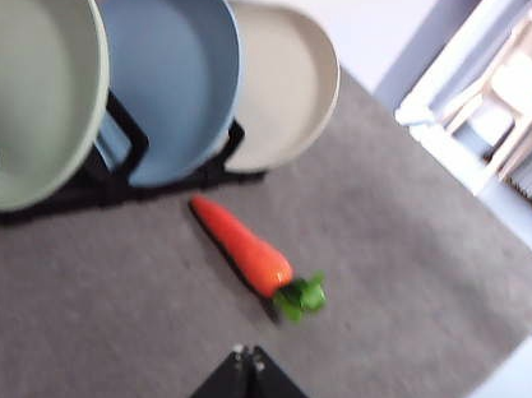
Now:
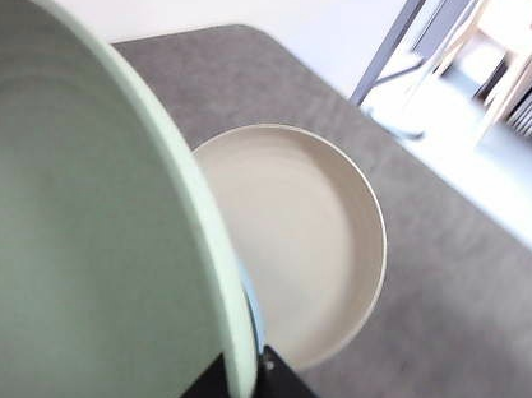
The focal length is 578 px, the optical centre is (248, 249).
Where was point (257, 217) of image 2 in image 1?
[251, 72]
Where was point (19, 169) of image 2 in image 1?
out of view
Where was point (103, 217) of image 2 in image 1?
out of view
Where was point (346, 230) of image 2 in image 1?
[312, 82]
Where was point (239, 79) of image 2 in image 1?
hidden
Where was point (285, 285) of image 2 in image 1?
[264, 120]
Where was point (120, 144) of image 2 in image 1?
out of view
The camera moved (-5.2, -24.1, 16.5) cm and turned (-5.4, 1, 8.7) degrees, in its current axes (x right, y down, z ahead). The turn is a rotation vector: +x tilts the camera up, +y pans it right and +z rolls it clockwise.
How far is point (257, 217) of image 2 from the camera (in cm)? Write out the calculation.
In image 1: (251, 72)
Lens distortion: small
Without the rotation = (251, 72) rotated by (5.4, -1, -8.7) degrees = (209, 13)
Parallax in y = 13 - 217 = -204 px
Pixels from centre = 13 - 249 = -236 px
Depth = (focal length * move down - pixels from centre * move ahead) / parallax = (578 * (-24.1) - (-236) * 16.5) / (-204) = (-13929.8 - (-3894)) / (-204) = -10035.8 / (-204) = 49.2 cm
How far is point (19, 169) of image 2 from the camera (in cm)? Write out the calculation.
In image 1: out of view, so can't triangulate
Depth: about 19.0 cm
